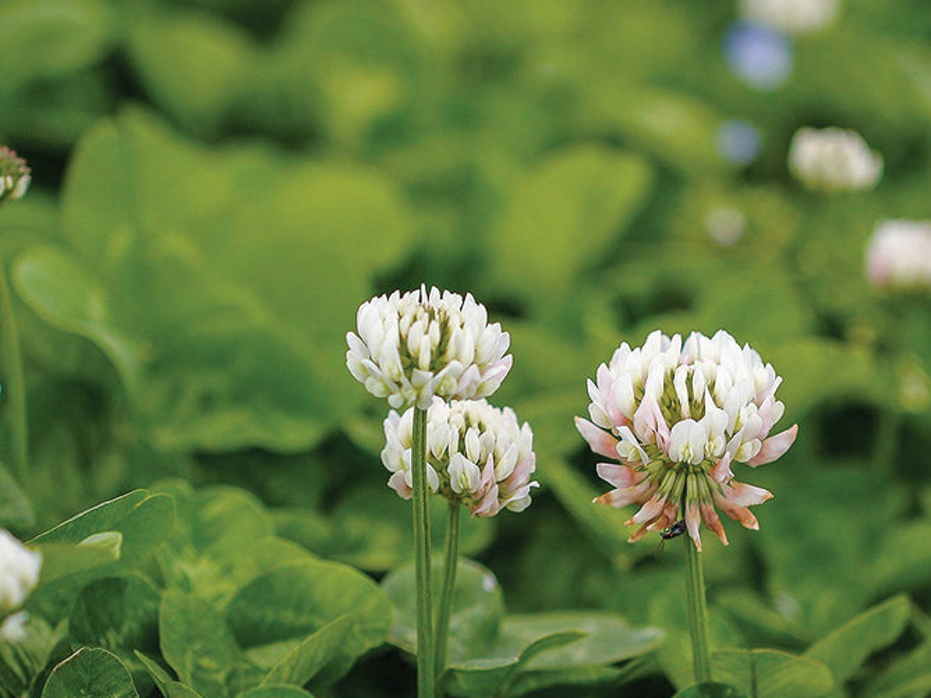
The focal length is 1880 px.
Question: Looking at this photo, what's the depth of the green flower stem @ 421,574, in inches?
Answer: Somewhere near 8.0 inches.

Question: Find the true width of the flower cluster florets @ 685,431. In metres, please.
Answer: My estimate is 0.022 metres.

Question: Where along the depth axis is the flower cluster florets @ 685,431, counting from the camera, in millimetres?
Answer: Around 195 millimetres.

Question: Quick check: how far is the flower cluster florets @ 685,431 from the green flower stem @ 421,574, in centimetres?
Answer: Around 3.2 centimetres.

